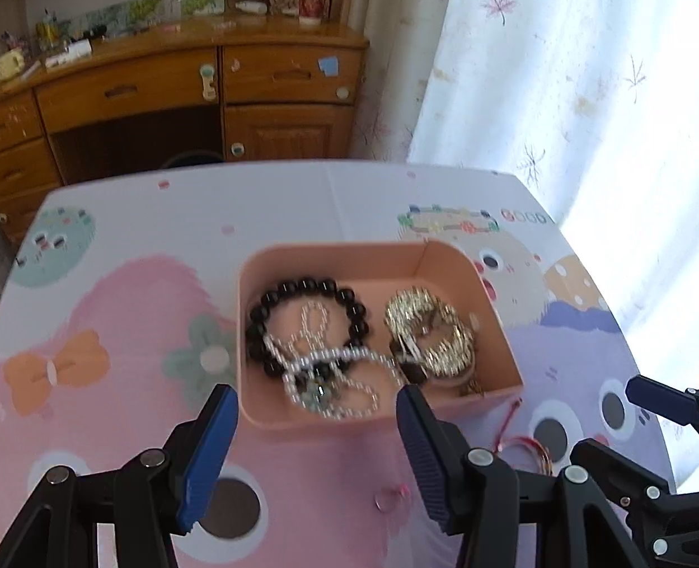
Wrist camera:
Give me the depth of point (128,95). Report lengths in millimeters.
About 601 mm.
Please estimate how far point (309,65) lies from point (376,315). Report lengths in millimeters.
Roughly 694 mm in a straight line.
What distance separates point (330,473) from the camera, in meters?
Its depth is about 0.193 m.
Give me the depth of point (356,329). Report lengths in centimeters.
I'd say 24.6 cm.
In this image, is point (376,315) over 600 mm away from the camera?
no
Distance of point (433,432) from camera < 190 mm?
yes
